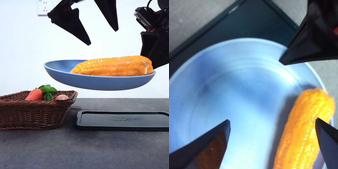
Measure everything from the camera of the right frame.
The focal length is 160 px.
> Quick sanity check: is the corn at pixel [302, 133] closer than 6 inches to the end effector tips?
Yes.
